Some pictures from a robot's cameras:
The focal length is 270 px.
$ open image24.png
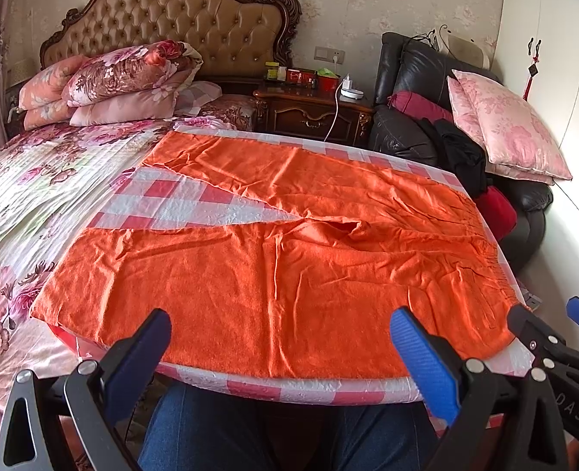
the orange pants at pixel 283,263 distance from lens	35.4 cm
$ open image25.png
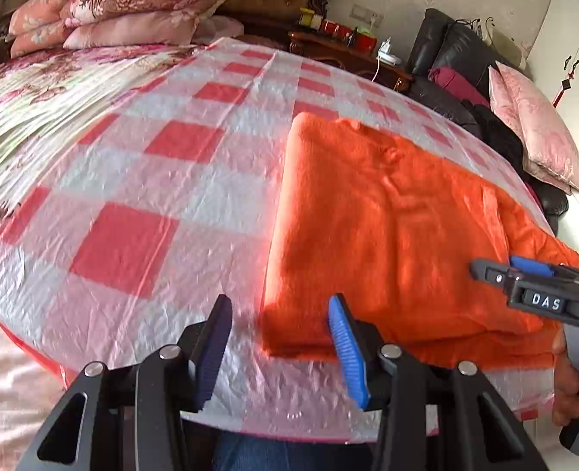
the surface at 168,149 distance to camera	19.2 cm
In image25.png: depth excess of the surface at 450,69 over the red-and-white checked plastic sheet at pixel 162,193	69.4 cm
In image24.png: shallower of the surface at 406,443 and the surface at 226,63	the surface at 406,443
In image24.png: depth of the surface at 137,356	7.8 cm
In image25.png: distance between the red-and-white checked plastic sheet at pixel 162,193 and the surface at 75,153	10.6 cm
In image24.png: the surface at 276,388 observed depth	24.2 cm
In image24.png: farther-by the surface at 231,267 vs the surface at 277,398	9.9 cm
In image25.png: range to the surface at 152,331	11.1 cm
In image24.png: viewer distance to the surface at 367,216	45.6 cm
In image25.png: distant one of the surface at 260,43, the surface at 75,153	the surface at 260,43
